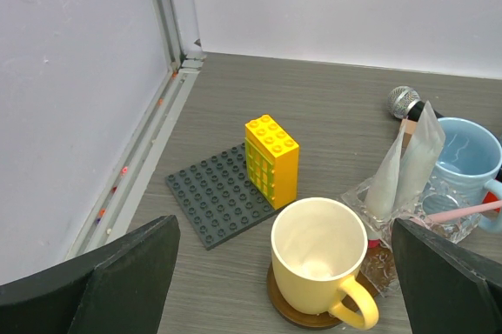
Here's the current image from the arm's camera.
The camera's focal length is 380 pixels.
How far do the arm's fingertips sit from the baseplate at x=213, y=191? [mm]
354 millimeters

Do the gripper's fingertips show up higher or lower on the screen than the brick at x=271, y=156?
lower

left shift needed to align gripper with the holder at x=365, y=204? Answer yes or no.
no

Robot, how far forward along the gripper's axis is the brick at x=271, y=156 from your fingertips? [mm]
201 millimeters

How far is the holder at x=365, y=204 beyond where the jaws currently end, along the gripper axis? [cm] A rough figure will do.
13 centimeters

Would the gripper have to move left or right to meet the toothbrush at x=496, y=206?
right

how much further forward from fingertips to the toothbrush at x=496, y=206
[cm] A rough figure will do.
11 centimeters

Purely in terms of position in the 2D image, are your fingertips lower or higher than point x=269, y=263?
higher

